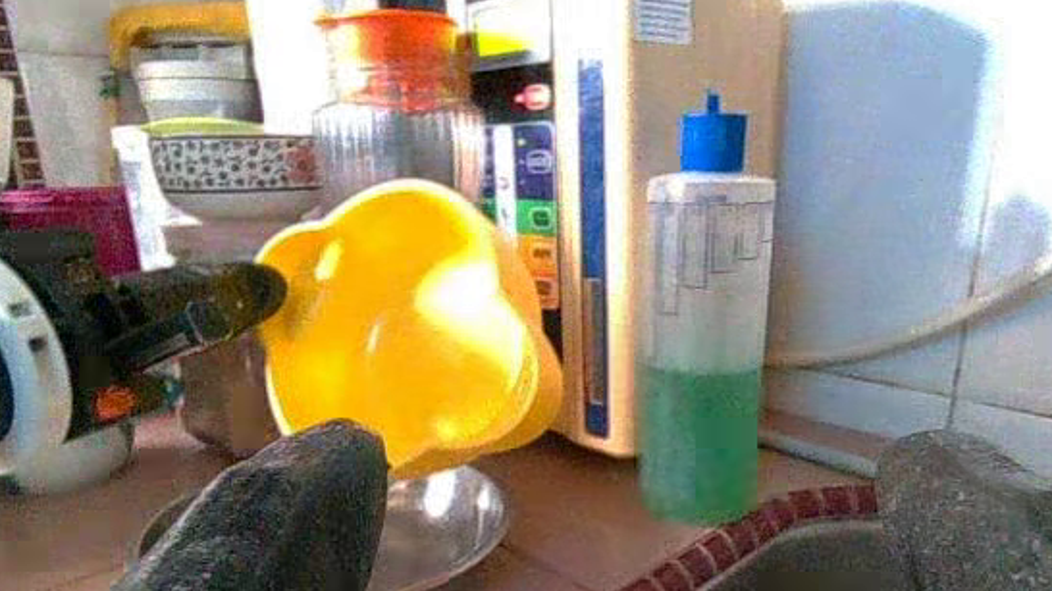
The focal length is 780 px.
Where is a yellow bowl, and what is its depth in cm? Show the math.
Position in the image: (407, 335)
Opposite edges: (268, 373), (534, 288)
Apparent span = √((534 - 268)² + (373 - 288)²) = 279 px
Real span ≈ 11.4 cm
Distance from the camera = focal length × real span / apparent span = 780 × 11.4 / 279 = 31.9 cm
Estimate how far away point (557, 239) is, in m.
0.424
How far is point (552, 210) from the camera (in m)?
0.423
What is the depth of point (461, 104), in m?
0.425
